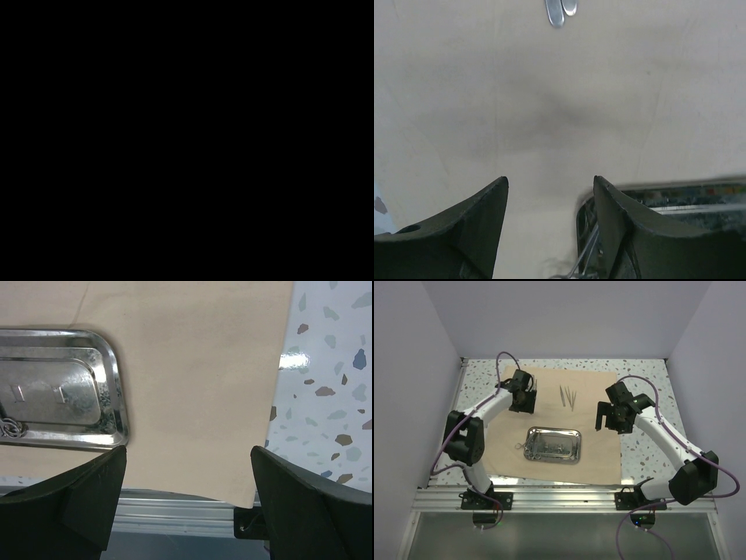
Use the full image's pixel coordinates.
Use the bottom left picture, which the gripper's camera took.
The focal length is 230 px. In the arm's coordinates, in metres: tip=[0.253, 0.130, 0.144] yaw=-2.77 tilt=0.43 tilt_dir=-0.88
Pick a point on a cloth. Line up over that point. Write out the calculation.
Cloth: pixel (203, 380)
Where the gripper would land: (206, 387)
Offset right in the image ~ -0.003 m
Offset up in the image ~ 0.009 m
Image right, in the arm's axes = (cos(yaw), sin(yaw)) = (cos(-2.77), sin(-2.77)) = (-0.932, -0.363)
Image up, in the arm's axes = (-sin(yaw), cos(yaw)) = (0.363, -0.932)
Move = offset right * image right + offset up * image up = -0.003 * (-0.932, -0.363) + 0.009 * (0.363, -0.932) = (0.006, -0.007) m
New position = tip + move = (0.253, 0.130) + (0.006, -0.007) = (0.259, 0.123) m
Distance to move = sqrt(0.006**2 + (-0.007)**2) = 0.009 m
Lined up before the move (within 0.02 m)? 0.009 < 0.02, so yes
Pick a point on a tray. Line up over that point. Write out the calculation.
Tray: pixel (64, 385)
Where the gripper would land: (206, 387)
Offset right in the image ~ -0.179 m
Offset up in the image ~ -0.003 m
Image right, in the arm's axes = (cos(yaw), sin(yaw)) = (cos(-2.77), sin(-2.77)) = (-0.932, -0.363)
Image up, in the arm's axes = (-sin(yaw), cos(yaw)) = (0.363, -0.932)
Move = offset right * image right + offset up * image up = -0.179 * (-0.932, -0.363) + (-0.003) * (0.363, -0.932) = (0.166, 0.068) m
New position = tip + move = (0.253, 0.130) + (0.166, 0.068) = (0.419, 0.198) m
Distance to move = sqrt(0.166**2 + 0.068**2) = 0.179 m
Lined up before the move (within 0.02 m)? 0.179 >= 0.02, so no
